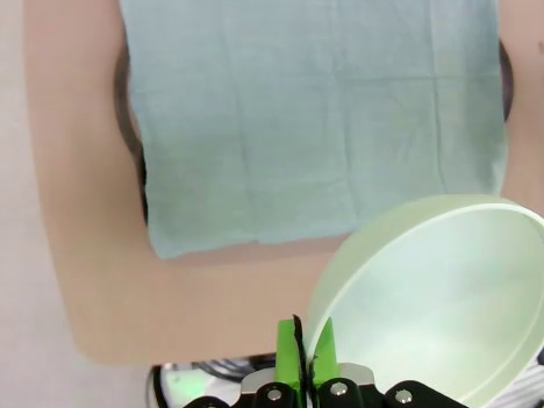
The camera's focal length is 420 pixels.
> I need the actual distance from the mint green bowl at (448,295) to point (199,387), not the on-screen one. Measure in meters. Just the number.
0.519
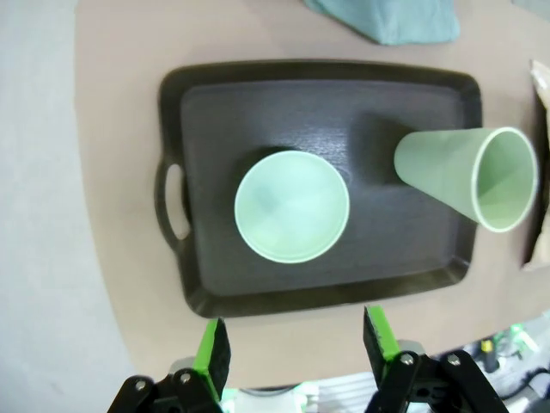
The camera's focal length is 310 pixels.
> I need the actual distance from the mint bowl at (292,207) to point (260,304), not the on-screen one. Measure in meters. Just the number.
0.138
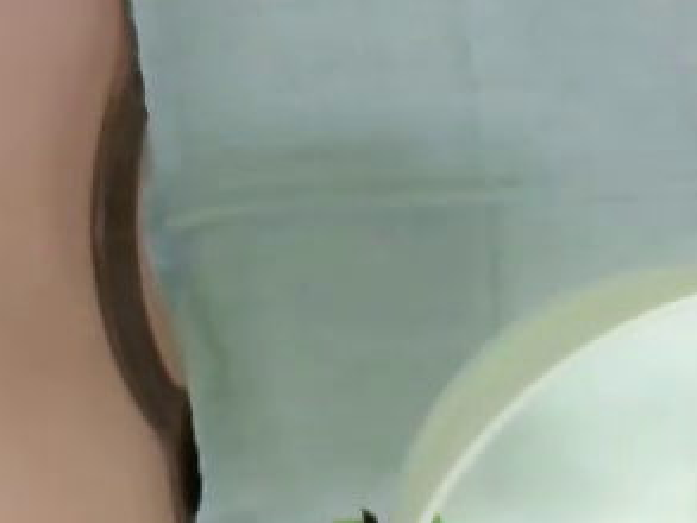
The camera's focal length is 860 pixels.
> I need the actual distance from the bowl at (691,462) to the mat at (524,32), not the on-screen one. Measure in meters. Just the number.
0.144
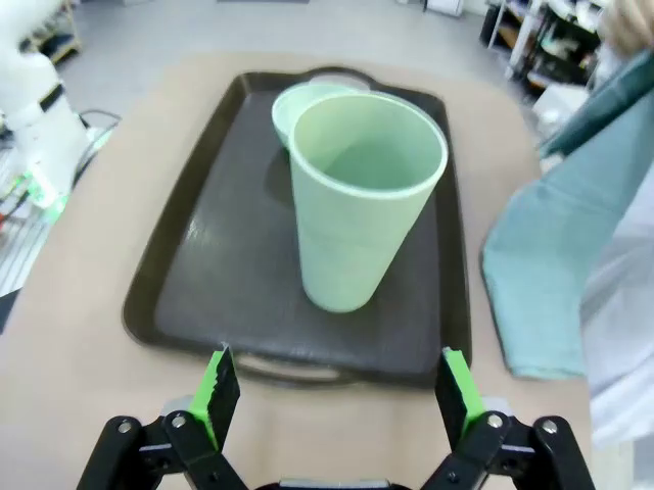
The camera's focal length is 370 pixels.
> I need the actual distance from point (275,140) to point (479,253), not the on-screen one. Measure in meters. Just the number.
0.261
